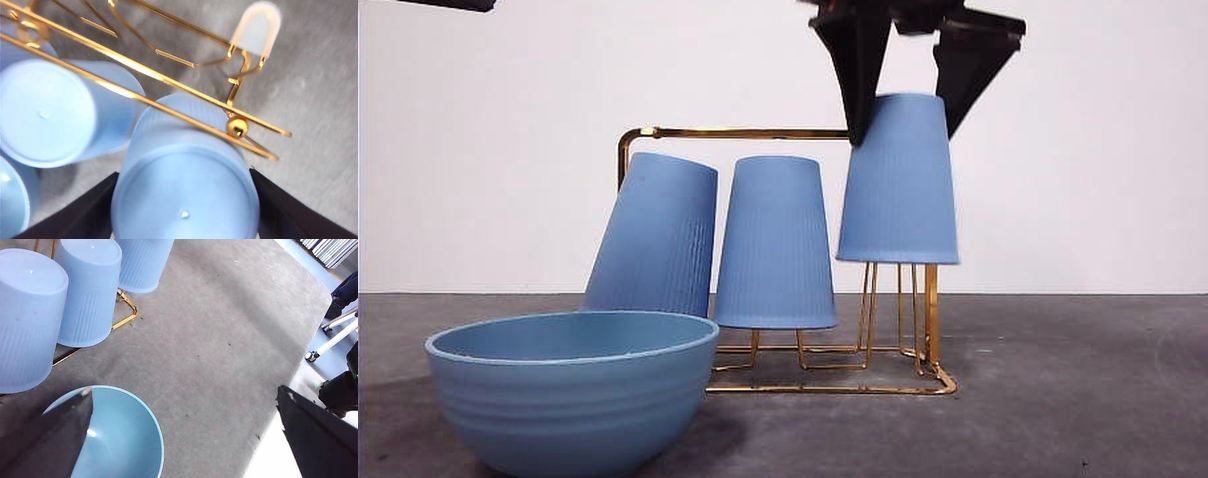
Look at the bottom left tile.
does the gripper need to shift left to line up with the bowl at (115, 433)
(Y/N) Y.
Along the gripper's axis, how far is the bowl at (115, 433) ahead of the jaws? 0.148m.
